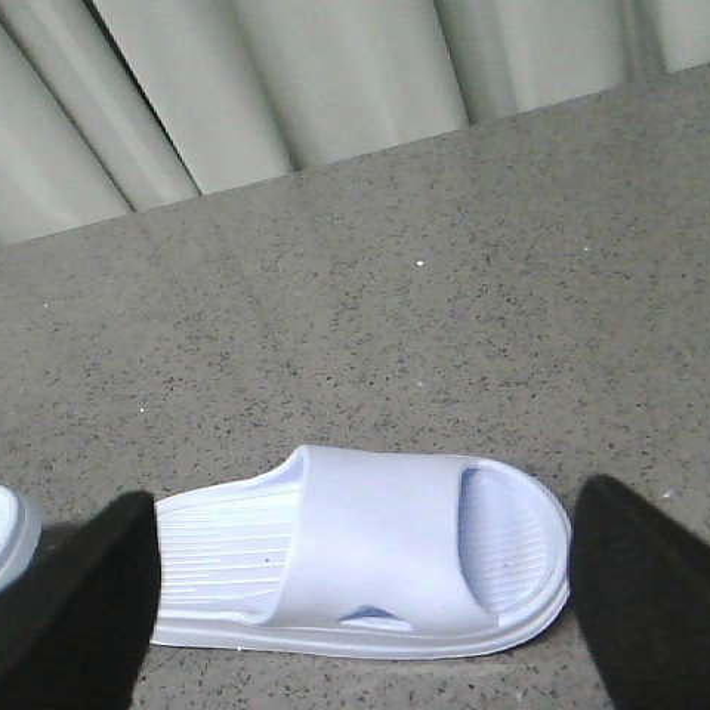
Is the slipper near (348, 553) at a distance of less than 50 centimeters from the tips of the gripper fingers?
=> yes
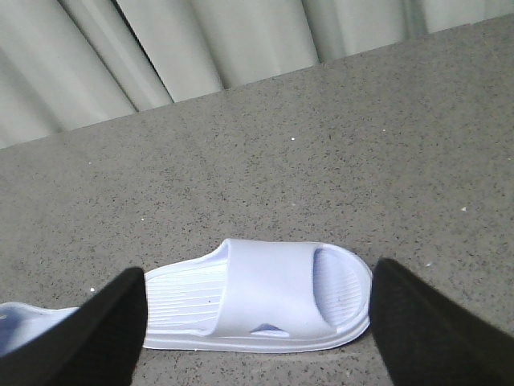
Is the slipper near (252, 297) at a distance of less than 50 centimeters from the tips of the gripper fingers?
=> yes
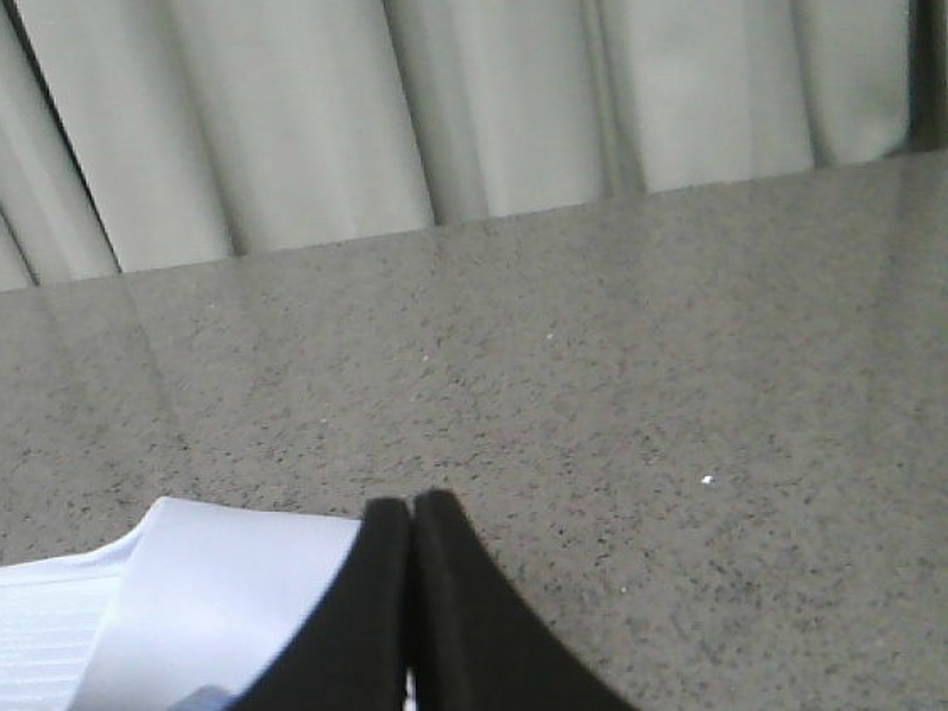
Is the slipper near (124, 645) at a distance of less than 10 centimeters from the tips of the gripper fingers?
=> no
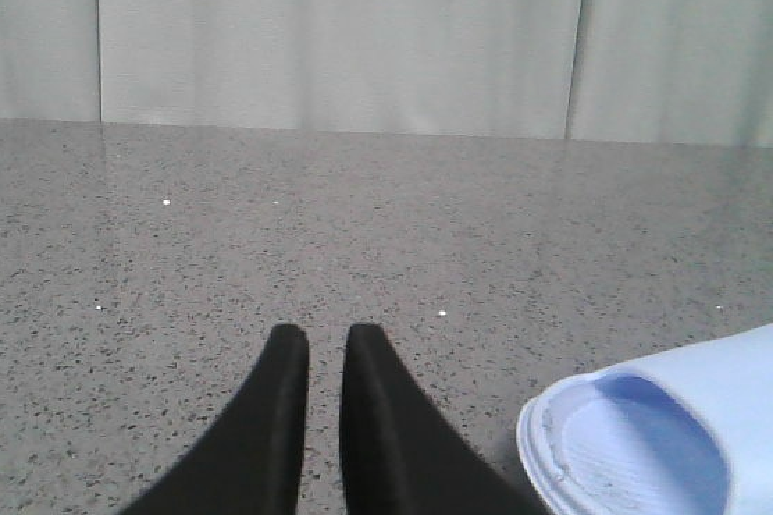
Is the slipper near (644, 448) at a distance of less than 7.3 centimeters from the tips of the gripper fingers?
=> no
